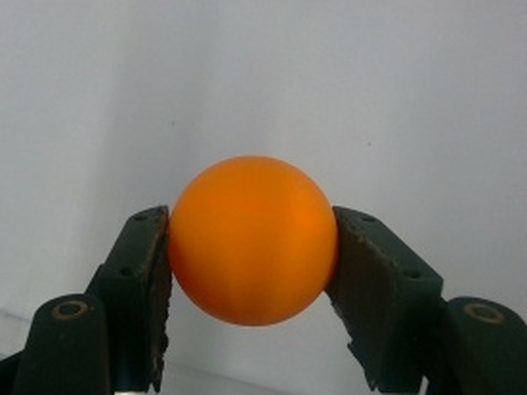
### gripper aperture needed for the orange ball?
(1) 0.07 meters
(2) 0.03 meters
(3) 0.02 meters
(4) 0.01 meters
2

